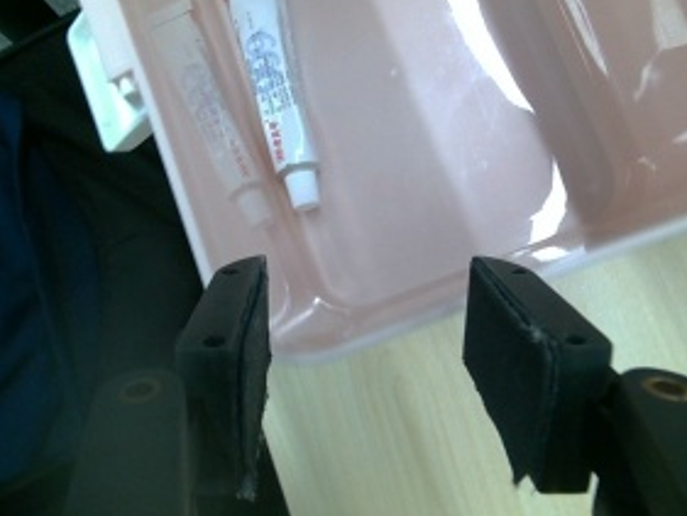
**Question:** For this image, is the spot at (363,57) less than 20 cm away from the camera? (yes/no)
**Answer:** no

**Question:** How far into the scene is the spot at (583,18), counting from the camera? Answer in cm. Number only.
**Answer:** 24.3

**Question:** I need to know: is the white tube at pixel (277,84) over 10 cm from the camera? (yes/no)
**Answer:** yes

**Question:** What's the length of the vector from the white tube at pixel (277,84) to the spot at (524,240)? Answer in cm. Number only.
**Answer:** 13.6

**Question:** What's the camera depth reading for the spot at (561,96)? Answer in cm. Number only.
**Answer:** 24.5

